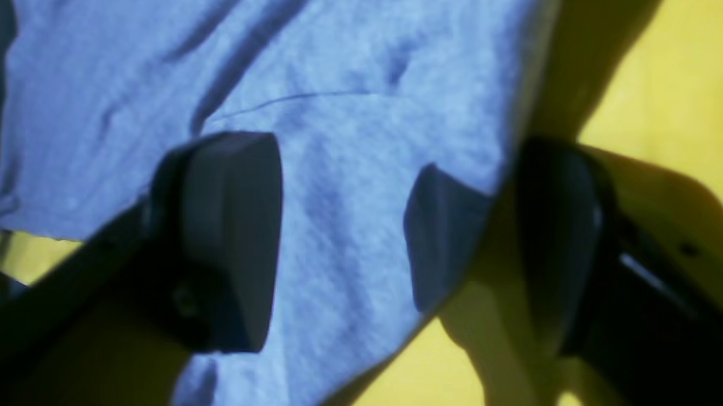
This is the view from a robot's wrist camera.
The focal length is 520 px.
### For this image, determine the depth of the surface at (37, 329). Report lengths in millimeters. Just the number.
64

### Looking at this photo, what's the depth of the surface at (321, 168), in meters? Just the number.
0.145

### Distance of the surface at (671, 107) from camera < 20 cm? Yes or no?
Yes

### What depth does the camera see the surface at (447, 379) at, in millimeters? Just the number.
123

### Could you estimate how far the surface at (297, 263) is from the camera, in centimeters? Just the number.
15.5

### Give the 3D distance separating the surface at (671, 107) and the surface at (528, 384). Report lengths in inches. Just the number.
2.4

